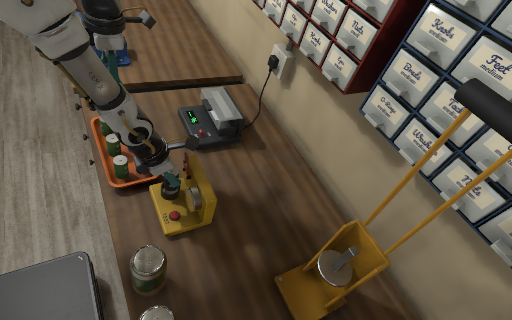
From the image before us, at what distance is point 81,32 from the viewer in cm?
36.9

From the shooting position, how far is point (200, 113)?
97.7cm

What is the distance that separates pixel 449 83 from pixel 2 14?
22.73 inches

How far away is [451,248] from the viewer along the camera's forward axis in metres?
0.637

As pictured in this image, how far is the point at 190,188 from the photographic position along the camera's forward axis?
691mm

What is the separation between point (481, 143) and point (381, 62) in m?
0.251

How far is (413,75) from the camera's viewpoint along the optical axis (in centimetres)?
47.8

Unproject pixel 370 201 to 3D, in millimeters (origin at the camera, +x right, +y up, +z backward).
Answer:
(313, -114, -805)

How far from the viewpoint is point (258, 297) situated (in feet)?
2.173

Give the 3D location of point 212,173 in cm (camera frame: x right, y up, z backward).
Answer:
(-12.7, -4.0, -86.2)

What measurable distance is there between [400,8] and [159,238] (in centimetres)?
67.5

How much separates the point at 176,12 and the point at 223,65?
47.6 centimetres

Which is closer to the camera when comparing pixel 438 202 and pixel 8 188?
pixel 438 202

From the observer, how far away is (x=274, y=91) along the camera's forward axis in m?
1.097

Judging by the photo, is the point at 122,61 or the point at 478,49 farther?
the point at 122,61

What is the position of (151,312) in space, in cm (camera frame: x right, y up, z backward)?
(-17.3, -25.3, -48.8)

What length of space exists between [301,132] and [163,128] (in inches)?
17.90

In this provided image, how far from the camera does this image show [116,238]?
67.1cm

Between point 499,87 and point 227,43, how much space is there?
1.147 meters

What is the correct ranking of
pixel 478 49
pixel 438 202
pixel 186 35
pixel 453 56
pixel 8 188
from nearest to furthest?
pixel 478 49
pixel 453 56
pixel 438 202
pixel 186 35
pixel 8 188

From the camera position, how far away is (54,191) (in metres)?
1.650

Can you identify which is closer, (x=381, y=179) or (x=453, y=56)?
(x=453, y=56)

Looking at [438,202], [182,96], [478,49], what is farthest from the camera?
[182,96]
